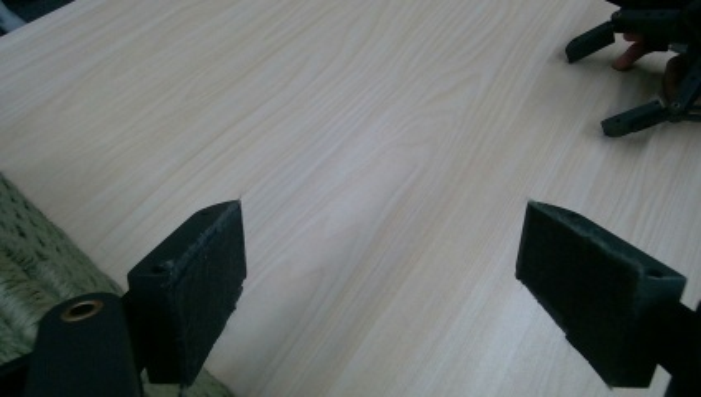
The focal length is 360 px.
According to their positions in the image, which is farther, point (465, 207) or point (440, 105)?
point (440, 105)

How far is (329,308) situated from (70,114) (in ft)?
0.848

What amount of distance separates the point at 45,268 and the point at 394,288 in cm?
18.4

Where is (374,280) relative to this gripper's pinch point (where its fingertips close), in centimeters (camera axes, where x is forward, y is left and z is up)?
(12.5, -0.6, -4.8)

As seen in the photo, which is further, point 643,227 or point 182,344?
point 643,227

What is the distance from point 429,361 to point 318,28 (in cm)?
31.2

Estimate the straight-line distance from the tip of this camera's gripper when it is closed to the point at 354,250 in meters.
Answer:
0.138

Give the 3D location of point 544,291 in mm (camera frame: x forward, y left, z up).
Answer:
(86, -47, -23)

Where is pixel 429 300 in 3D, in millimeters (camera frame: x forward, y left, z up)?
(234, -52, -67)

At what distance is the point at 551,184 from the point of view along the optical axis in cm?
28.5

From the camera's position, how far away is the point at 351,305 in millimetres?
229

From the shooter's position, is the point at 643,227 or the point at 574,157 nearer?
the point at 643,227

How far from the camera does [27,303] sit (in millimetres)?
110

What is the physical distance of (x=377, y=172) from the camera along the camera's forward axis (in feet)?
0.912

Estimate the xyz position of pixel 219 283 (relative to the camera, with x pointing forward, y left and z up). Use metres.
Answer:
(0.080, 0.029, -0.019)

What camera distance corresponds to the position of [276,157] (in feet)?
0.913

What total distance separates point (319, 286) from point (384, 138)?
0.133 m

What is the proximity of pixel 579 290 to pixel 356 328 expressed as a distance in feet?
0.542

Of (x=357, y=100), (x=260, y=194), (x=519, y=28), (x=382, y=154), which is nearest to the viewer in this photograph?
(x=260, y=194)

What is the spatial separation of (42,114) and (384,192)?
27.9 centimetres

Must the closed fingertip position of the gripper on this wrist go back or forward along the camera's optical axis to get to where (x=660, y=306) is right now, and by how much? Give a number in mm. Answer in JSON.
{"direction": "back", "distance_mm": 50}

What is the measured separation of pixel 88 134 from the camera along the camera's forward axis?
0.908 ft

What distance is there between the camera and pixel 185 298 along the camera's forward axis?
0.217 ft

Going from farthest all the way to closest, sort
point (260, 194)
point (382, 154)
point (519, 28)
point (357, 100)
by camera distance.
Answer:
point (519, 28) > point (357, 100) > point (382, 154) > point (260, 194)

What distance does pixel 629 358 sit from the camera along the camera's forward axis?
2.60 inches

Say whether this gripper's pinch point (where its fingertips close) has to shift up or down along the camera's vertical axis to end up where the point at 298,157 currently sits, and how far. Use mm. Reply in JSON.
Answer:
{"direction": "up", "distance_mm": 38}

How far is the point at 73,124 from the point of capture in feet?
0.920
